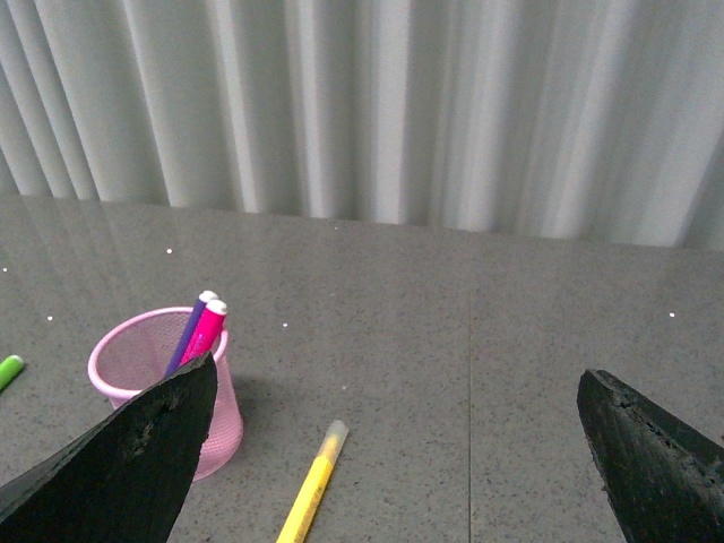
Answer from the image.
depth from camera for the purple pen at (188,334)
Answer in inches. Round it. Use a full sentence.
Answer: The distance from the camera to the purple pen at (188,334) is 13 inches.
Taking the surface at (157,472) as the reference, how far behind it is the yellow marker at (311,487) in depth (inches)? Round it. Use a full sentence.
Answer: With the surface at (157,472) set to zero depth, the yellow marker at (311,487) sits at 9 inches.
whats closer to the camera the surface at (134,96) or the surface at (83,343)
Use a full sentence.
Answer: Between the surface at (134,96) and the surface at (83,343), the one more in the foreground is the surface at (83,343).
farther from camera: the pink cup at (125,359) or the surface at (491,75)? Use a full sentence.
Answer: Of the pink cup at (125,359) and the surface at (491,75), the one farther from the camera is the surface at (491,75).
